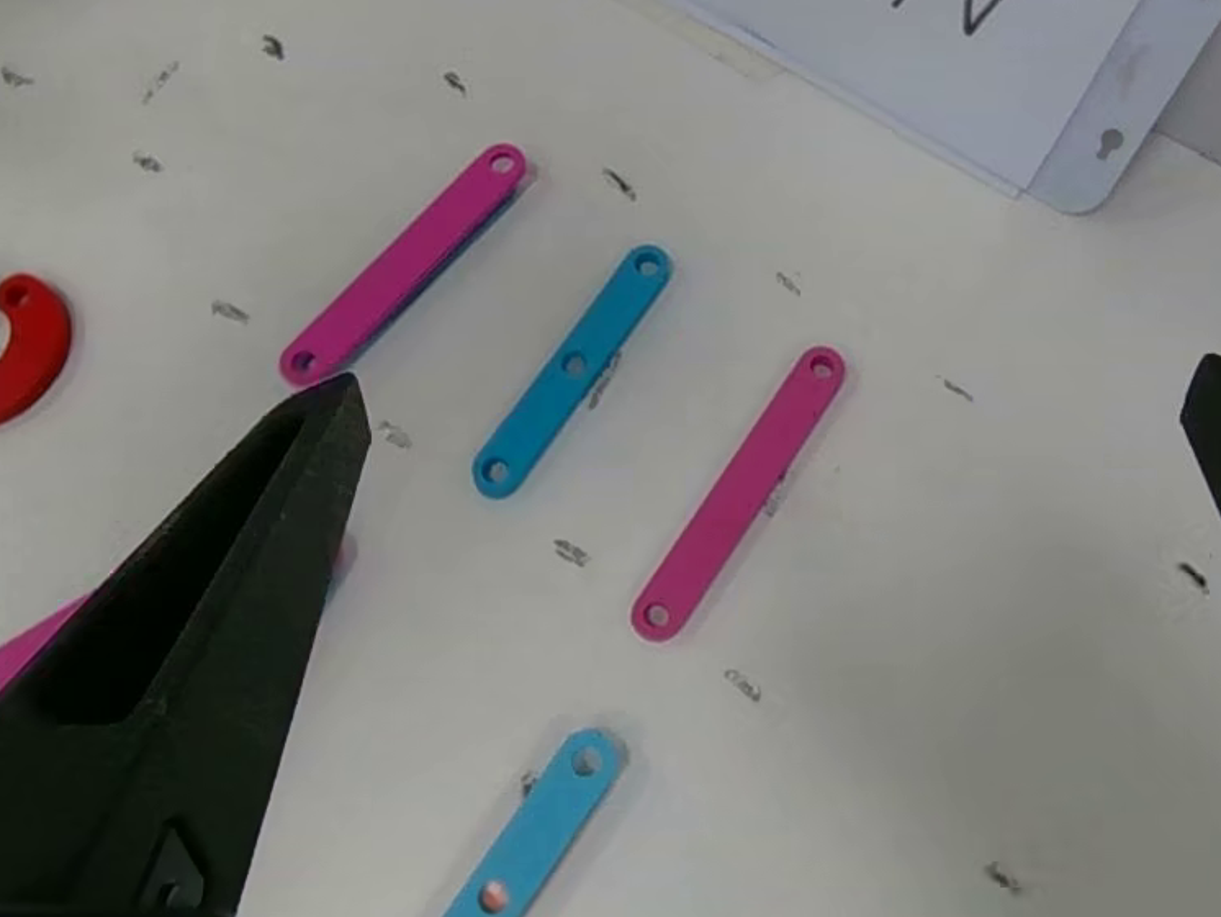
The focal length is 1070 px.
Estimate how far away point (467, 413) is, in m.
0.405
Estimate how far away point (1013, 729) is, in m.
0.361
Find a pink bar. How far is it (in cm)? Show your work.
Pixel: (755, 472)
Opposite edges: (643, 637), (834, 351)
Apparent size = √((834 − 643)² + (637 − 351)²) = 344 px
Physical size ≈ 13.0 cm
Depth = focal length × physical size ÷ apparent size = 1070 × 13.0 ÷ 344 = 40.4 cm
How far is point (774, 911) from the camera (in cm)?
34.1
